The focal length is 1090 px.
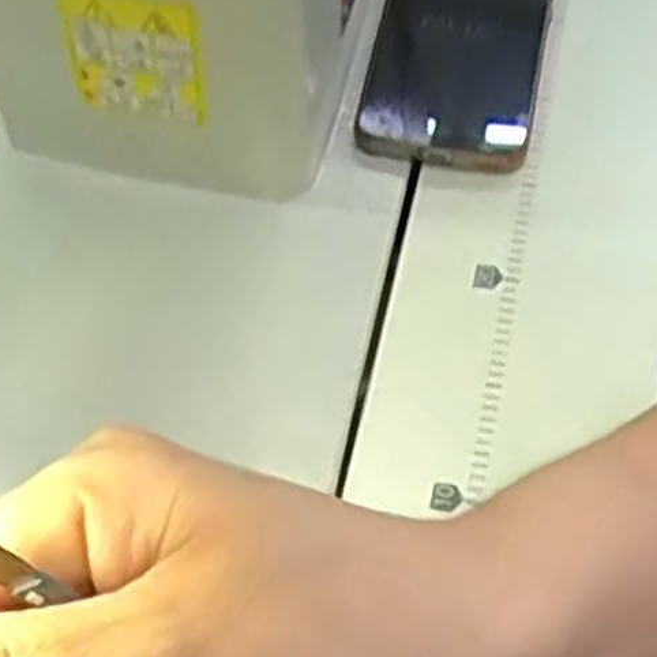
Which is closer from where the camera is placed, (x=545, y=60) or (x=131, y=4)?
(x=131, y=4)

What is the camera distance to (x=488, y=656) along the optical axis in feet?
0.662

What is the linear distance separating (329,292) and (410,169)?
71mm

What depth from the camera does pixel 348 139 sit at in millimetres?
473

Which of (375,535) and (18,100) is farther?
(18,100)

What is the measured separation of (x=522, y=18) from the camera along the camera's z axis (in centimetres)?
51.4

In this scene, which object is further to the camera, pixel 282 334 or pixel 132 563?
pixel 282 334

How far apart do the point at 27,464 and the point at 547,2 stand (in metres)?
0.310

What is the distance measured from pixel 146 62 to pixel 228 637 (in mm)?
277

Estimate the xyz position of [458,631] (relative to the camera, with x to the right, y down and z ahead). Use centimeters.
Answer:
(2.4, 5.7, 19.9)

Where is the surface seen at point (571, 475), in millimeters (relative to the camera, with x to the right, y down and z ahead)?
(57, 34, 249)

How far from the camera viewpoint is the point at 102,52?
0.410 metres

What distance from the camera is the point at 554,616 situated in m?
0.214

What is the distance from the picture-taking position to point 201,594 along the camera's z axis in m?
0.186

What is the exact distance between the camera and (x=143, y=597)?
7.32 inches

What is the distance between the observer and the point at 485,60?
0.529m

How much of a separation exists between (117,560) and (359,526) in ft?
0.147

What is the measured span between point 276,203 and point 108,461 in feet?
0.895

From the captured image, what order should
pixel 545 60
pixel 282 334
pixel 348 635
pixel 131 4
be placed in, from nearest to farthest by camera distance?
1. pixel 348 635
2. pixel 131 4
3. pixel 282 334
4. pixel 545 60

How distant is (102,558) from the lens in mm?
195

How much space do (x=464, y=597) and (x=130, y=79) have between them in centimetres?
27.8

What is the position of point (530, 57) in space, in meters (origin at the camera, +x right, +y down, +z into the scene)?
(0.094, -0.126, 0.507)

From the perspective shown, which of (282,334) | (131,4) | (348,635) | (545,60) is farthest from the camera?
(545,60)
